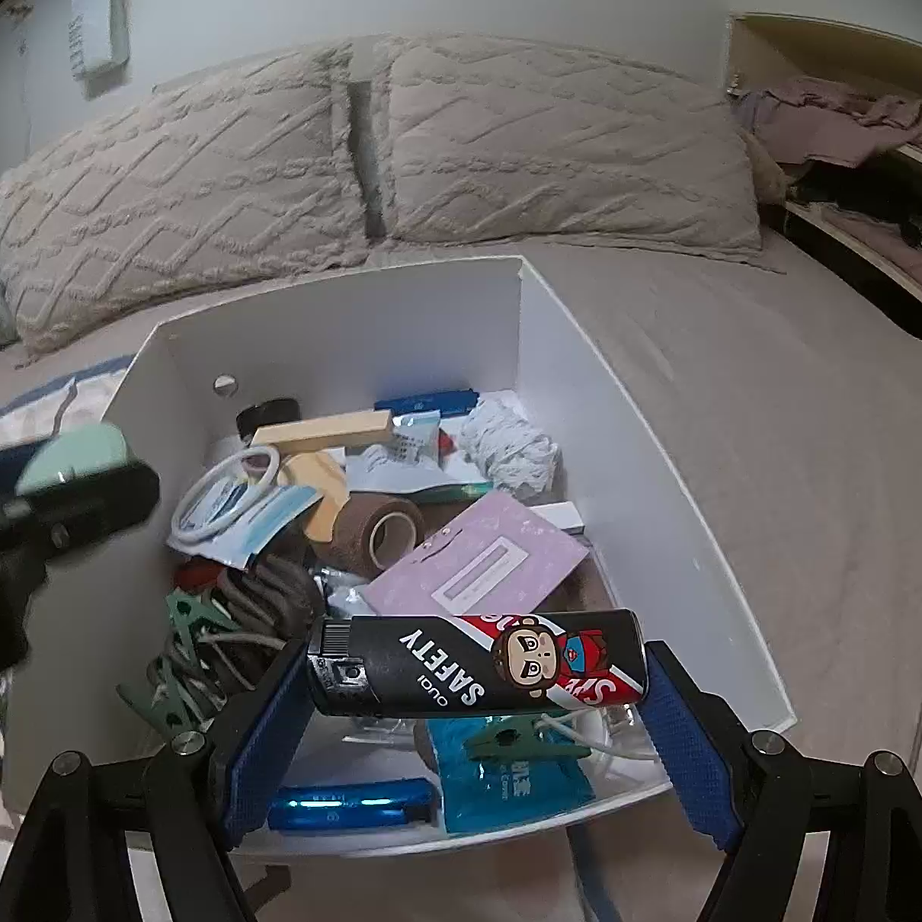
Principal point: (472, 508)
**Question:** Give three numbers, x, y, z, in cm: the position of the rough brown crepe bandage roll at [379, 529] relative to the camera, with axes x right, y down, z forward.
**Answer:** (-4.7, 0.3, 22.0)

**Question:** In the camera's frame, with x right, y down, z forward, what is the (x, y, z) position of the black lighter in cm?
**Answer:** (0.4, 3.1, 10.1)

